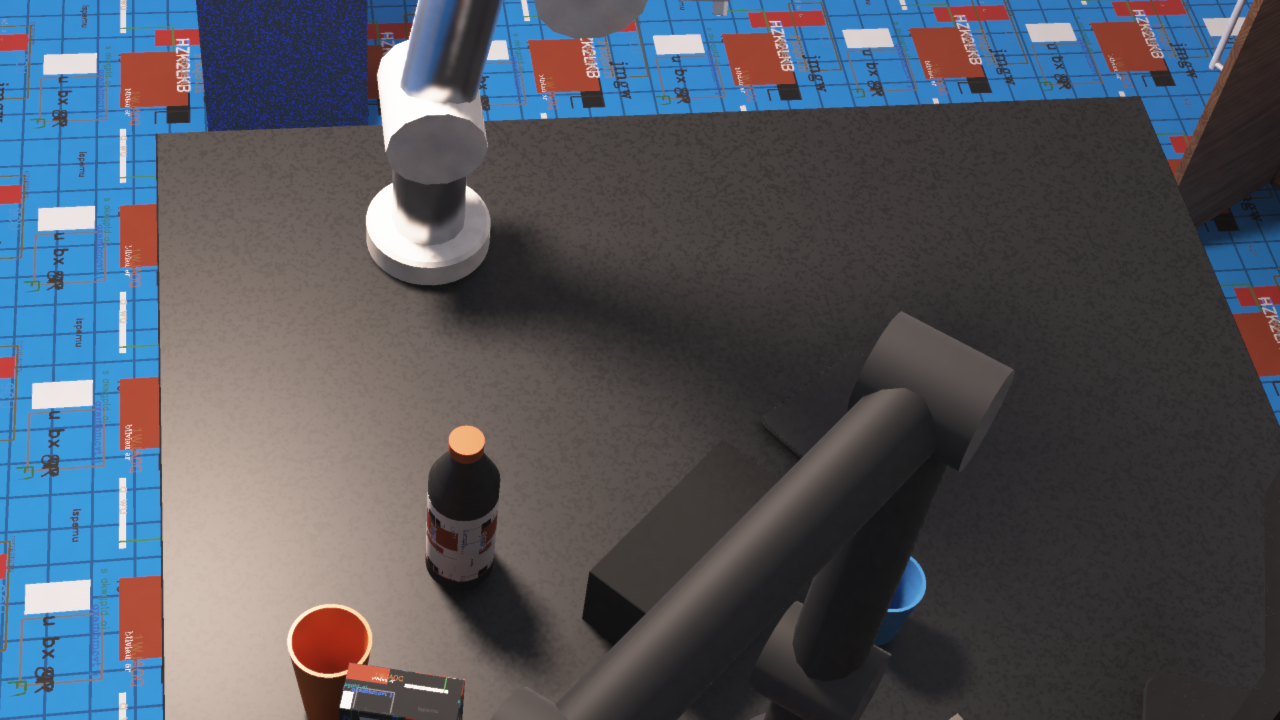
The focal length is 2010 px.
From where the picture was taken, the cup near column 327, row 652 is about 171 cm away.
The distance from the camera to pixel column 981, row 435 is 136 cm.
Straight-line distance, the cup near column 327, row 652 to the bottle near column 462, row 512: 17 cm.
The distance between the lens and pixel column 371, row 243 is 202 cm.
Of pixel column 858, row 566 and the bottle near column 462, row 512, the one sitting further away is the bottle near column 462, row 512.
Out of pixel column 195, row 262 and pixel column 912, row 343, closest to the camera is pixel column 912, row 343.
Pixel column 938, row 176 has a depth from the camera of 220 cm.
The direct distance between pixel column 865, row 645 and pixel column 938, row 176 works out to 81 cm.
